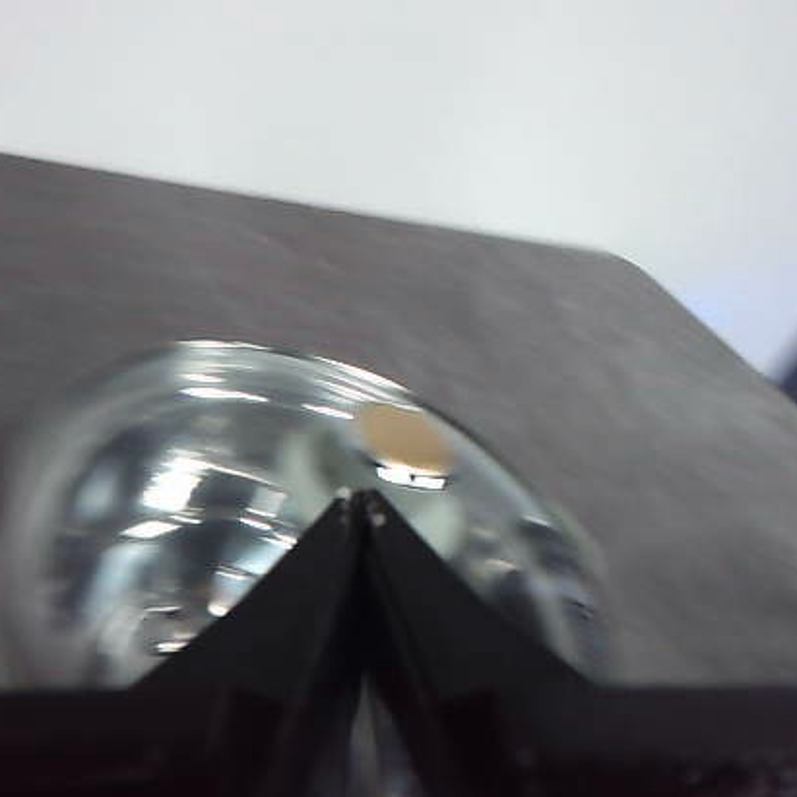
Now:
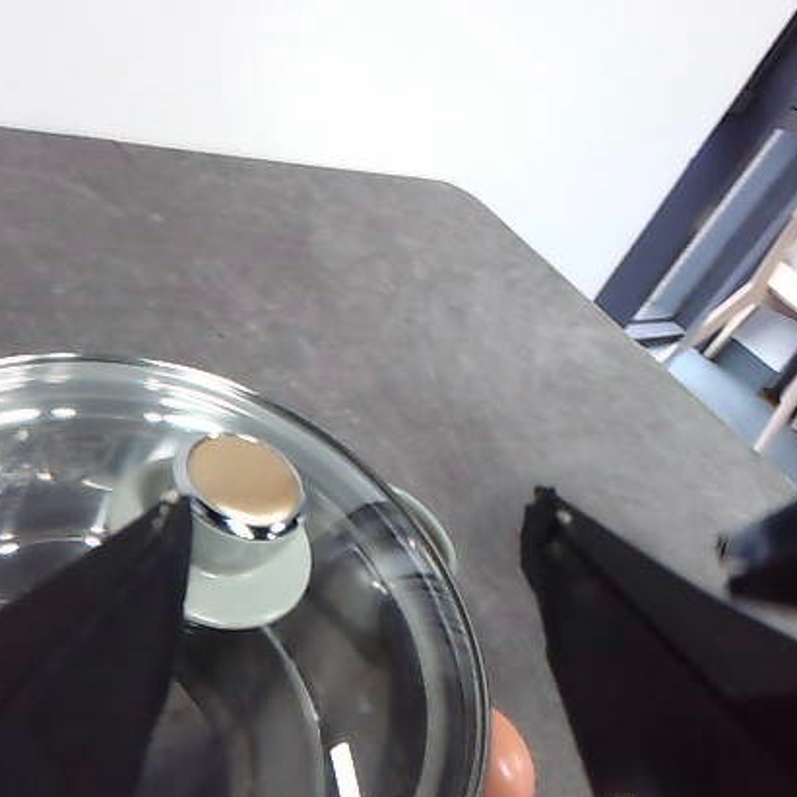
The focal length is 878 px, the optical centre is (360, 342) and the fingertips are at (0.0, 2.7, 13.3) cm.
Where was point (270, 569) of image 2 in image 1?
[424, 525]
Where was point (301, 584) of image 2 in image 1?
[455, 543]
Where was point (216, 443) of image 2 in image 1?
[379, 410]
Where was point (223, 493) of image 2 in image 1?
[384, 449]
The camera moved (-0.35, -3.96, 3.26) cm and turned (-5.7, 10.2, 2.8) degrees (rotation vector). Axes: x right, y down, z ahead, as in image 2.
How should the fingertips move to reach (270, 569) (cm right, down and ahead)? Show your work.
In image 1: (424, 525)
Lens distortion: small
Corrected for the turn = (424, 525) rotated by (5.7, -10.2, -2.8) degrees = (274, 436)
Disparity in y = 436 − 569 = -133 px
Pixels from centre = 436 − 342 = 94 px
Depth = (focal length × move down − pixels from centre × move ahead) ÷ disparity = (878 × (-3.96) − 94 × 3.26) ÷ (-133) = (-3476.88 − 306.44) ÷ (-133) = -3783.32 ÷ (-133) = 28.4 cm
Right of the camera = (x − centre x) × depth ÷ focal length = (270 − 360) × 28.4 ÷ 878 = -2.9 cm
Down from the camera = (y − centre y) × depth ÷ focal length = (569 − 342) × 28.4 ÷ 878 = 7.3 cm
Offset = (right, down, depth) − fingertips = (-2.9, 7.3, 28.4) − (0.0, 2.7, 13.3) = (-2.9, 4.6, 15.1) cm
Between the fingers? no
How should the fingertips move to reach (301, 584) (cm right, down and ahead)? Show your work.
In image 1: (455, 543)
Lens distortion: small
Corrected for the turn = (455, 543) rotated by (5.7, -10.2, -2.8) degrees = (305, 451)
Disparity in y = 451 − 584 = -133 px
Pixels from centre = 451 − 342 = 109 px
Depth = (focal length × move down − pixels from centre × move ahead) ÷ disparity = (878 × (-3.96) − 109 × 3.26) ÷ (-133) = (-3476.88 − 355.34) ÷ (-133) = -3832.22 ÷ (-133) = 28.8 cm
Right of the camera = (x − centre x) × depth ÷ focal length = (301 − 360) × 28.8 ÷ 878 = -1.9 cm
Down from the camera = (y − centre y) × depth ÷ focal length = (584 − 342) × 28.8 ÷ 878 = 7.9 cm
Offset = (right, down, depth) − fingertips = (-1.9, 7.9, 28.8) − (0.0, 2.7, 13.3) = (-1.9, 5.2, 15.5) cm
Between the fingers? no
